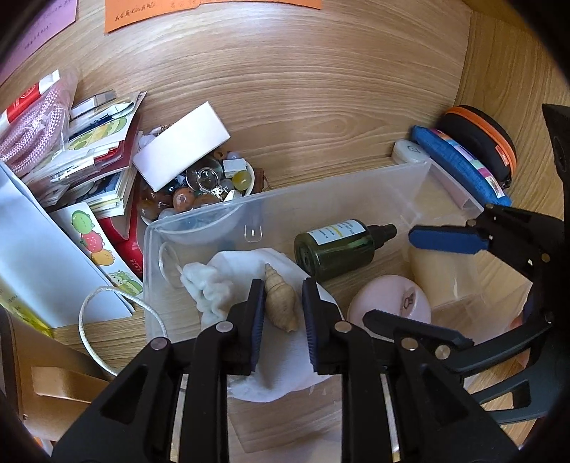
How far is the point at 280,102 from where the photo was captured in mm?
208

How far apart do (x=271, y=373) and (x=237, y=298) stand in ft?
0.147

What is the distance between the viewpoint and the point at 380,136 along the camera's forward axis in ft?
0.958

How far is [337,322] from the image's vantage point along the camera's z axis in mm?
80

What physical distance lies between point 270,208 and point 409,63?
0.977 ft

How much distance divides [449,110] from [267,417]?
0.484 metres

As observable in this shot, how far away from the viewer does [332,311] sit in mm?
91

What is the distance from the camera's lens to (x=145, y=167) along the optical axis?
5.21 inches

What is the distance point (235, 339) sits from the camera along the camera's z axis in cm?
7.4

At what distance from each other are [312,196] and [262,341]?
101 millimetres

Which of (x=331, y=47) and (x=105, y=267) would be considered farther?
(x=331, y=47)

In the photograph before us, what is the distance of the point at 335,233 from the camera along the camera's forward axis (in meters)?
0.157

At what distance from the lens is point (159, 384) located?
0.151 ft

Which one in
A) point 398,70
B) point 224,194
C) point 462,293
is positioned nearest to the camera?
point 462,293

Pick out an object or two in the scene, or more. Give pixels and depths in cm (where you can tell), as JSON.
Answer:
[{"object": "beige spiral shell", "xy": [280, 299], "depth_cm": 11.0}, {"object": "white box", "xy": [182, 146], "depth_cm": 13.5}, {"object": "blue pouch", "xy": [460, 164], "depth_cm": 23.2}, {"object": "dark green bottle", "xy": [337, 246], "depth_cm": 15.3}, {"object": "black-orange case", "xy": [485, 139]}, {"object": "white cloth", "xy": [235, 271], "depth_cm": 12.6}]

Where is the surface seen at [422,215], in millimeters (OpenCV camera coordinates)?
(152, -17, 209)

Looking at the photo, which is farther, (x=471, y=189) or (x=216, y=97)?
(x=471, y=189)

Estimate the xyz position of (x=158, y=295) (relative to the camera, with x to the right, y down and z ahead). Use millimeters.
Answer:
(-66, 34, 98)
